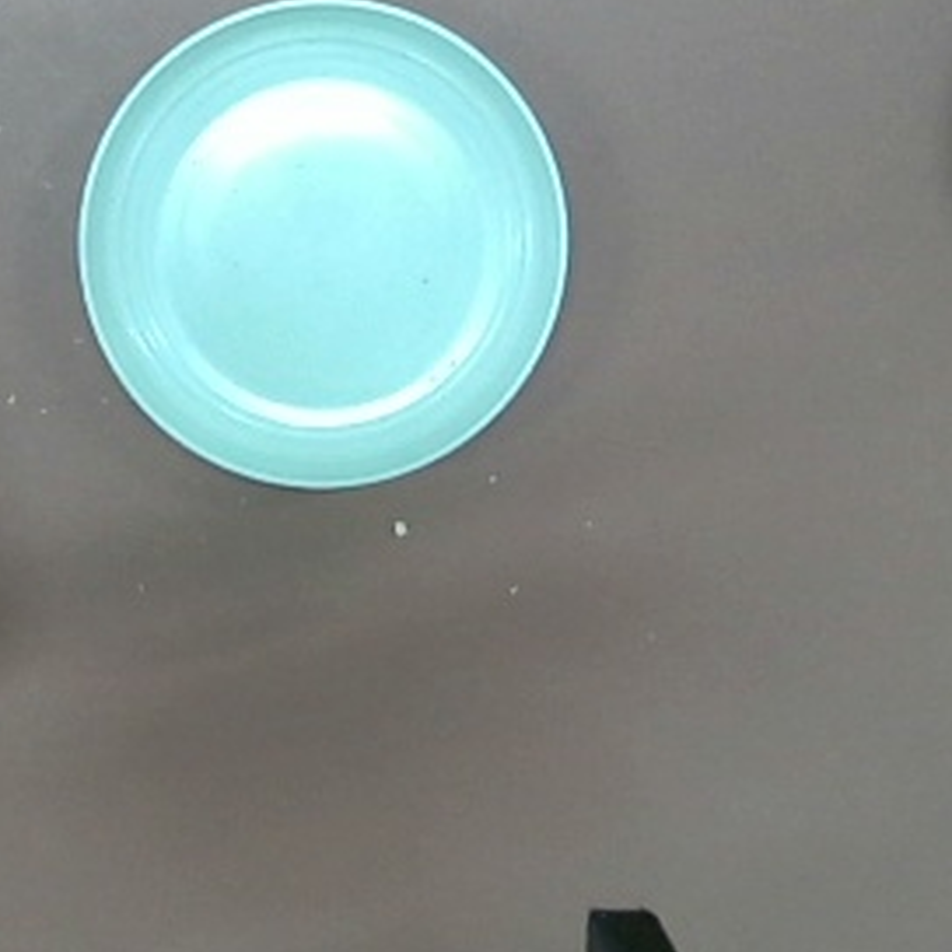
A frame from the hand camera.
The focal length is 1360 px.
[request] If the plate at (323, 218) were pushed directly toward the centre of the photo, which way would it move in the image, right or left?
[reply] right
[request] If the arm reached for the image centre instead of the plate at (323, 218), which way would it need to shift to reach the plate at (323, 218), left or right?
[reply] left
